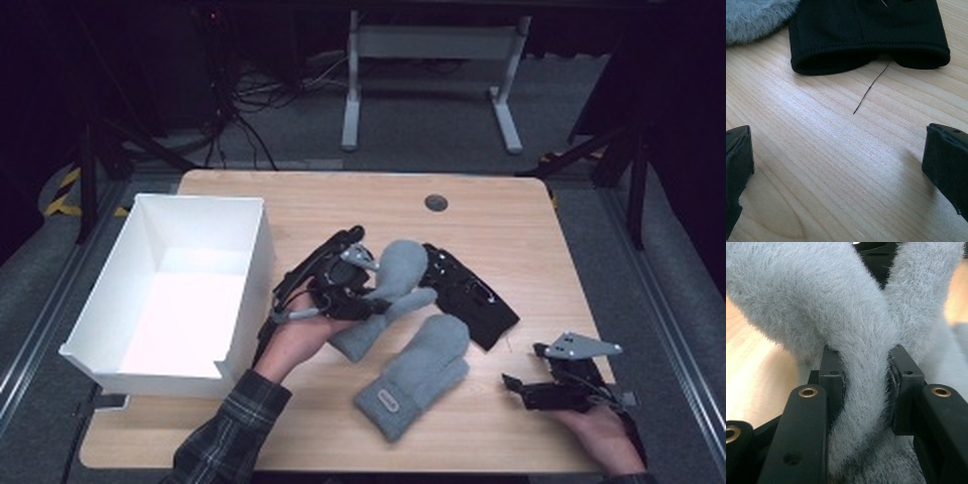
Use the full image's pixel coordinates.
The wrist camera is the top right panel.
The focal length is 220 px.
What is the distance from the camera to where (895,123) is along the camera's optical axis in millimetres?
120

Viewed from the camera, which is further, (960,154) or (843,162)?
(843,162)

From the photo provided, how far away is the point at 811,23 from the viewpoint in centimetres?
12.7

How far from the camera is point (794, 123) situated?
0.11 meters

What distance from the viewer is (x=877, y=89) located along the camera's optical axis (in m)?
0.13

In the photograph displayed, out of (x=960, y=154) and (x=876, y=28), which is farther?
(x=876, y=28)

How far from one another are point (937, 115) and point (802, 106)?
73 mm

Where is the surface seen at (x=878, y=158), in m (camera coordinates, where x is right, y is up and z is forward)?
(0.015, -0.018, 0.109)

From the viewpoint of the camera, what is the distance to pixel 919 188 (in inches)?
4.11

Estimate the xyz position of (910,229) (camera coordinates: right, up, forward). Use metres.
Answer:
(0.026, -0.045, 0.096)

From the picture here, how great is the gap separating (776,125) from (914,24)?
0.317 ft

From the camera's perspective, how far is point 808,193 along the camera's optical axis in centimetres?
9.6

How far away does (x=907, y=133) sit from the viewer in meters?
0.12

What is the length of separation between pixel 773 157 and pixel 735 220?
36 millimetres

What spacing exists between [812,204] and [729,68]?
0.09 meters

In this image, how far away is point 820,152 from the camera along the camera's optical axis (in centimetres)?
10.6

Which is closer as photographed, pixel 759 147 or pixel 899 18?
pixel 759 147
